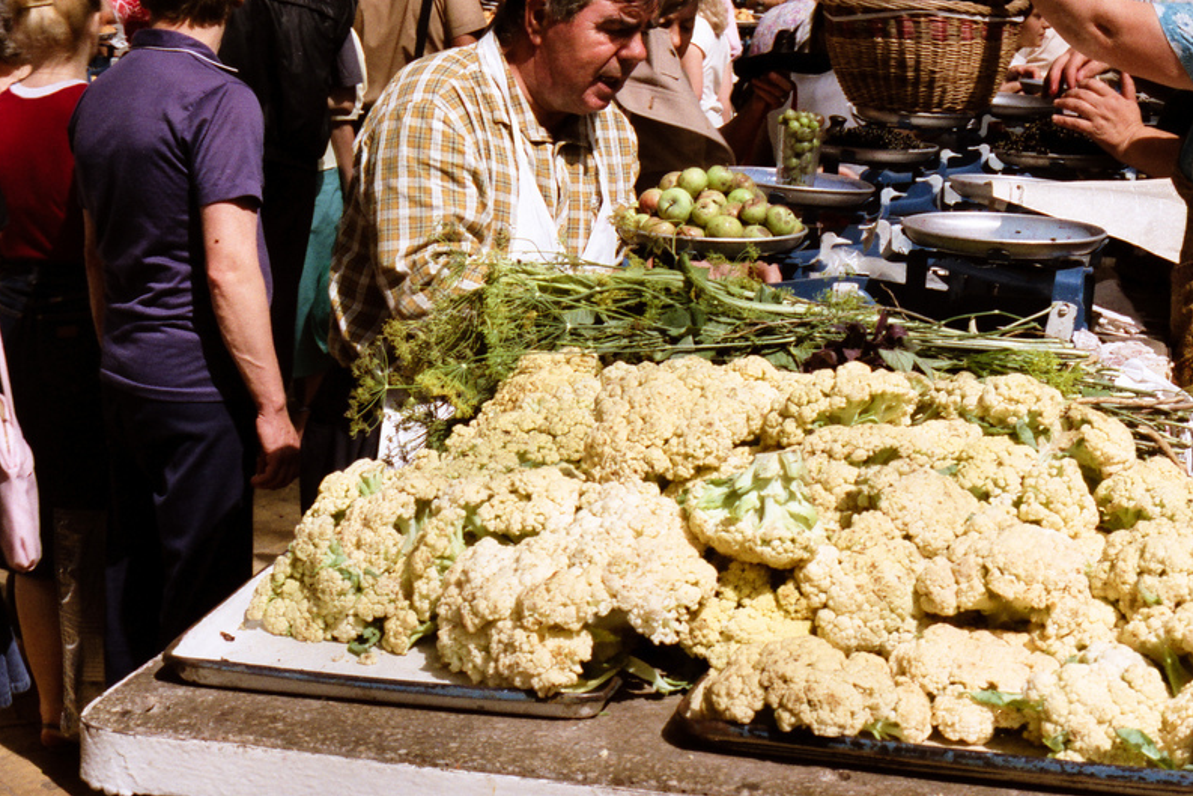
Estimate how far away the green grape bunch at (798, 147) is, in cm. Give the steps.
Edges: (802, 111), (794, 185)
Physical size: about 21.8 cm
Size in pixels = sqrt((802 - 794)^2 + (185 - 111)^2) = 74 px
Focal length: about 1300 px
Distance from the camera = focal length * physical size / size in pixels = 1300 * 21.8 / 74 = 383.0 cm
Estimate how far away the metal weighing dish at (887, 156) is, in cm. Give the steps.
Edges: (820, 155), (938, 155)
Physical size: about 37.8 cm
Size in pixels = 938 - 820 = 118 px
Distance from the camera = focal length * physical size / size in pixels = 1300 * 37.8 / 118 = 416.4 cm
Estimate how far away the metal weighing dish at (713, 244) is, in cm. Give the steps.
Edges: (623, 241), (804, 240)
Physical size: about 38.6 cm
Size in pixels = sqrt((804 - 623)^2 + (241 - 240)^2) = 181 px
Distance from the camera = focal length * physical size / size in pixels = 1300 * 38.6 / 181 = 277.2 cm
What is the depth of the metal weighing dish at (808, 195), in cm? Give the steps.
Edges: (736, 170), (868, 182)
Physical size: about 37.7 cm
Size in pixels = sqrt((868 - 736)^2 + (182 - 170)^2) = 133 px
Distance from the camera = focal length * physical size / size in pixels = 1300 * 37.7 / 133 = 368.5 cm
